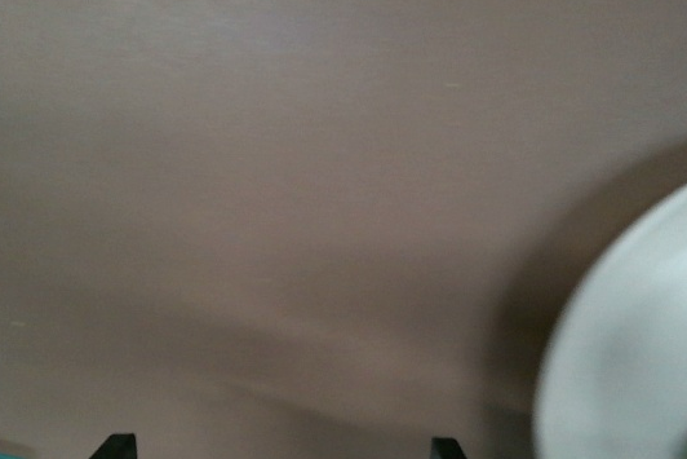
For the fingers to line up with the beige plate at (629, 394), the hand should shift 13.4 centimeters to the right.
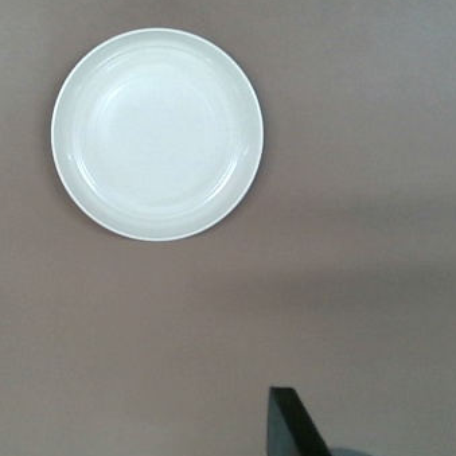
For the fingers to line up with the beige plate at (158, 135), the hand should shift 1.8 centimeters to the right.
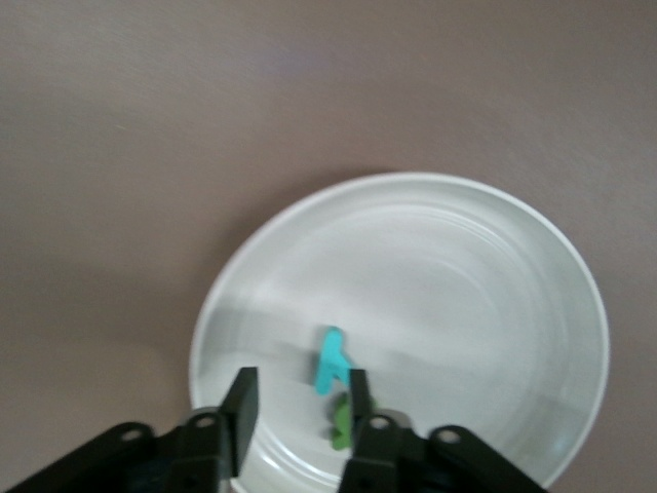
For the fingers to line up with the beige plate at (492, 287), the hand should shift 9.1 centimeters to the right.
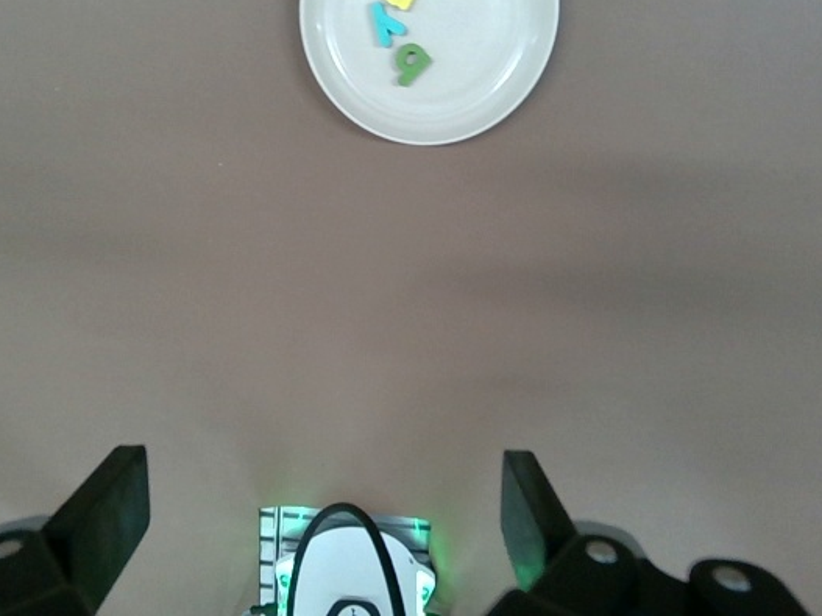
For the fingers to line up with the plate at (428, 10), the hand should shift 6.0 centimeters to the right.
